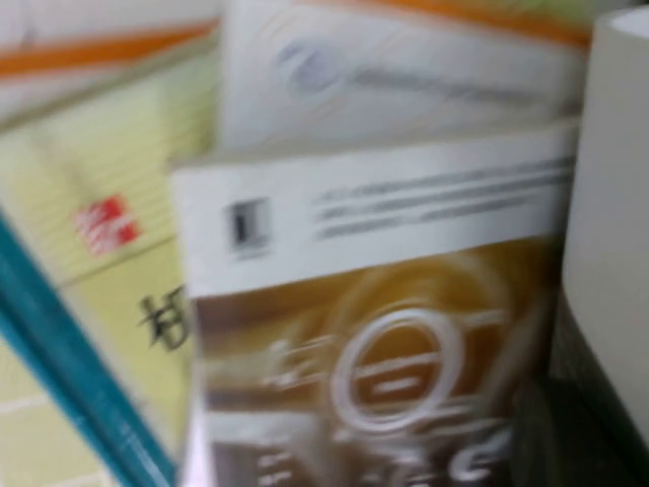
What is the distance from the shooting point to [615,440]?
0.309 feet

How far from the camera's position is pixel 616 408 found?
9.7 centimetres

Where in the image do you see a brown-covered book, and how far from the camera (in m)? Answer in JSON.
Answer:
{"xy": [385, 355], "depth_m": 0.131}

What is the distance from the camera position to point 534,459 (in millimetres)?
100

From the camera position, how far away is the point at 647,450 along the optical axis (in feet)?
0.288

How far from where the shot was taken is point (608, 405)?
0.099m

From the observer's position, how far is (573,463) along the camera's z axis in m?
0.083

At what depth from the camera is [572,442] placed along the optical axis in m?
0.088

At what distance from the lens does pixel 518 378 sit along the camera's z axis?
14.1 cm
